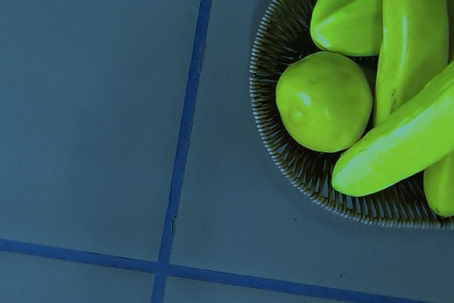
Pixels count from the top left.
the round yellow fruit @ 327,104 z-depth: 11 inches
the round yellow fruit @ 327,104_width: 3 inches
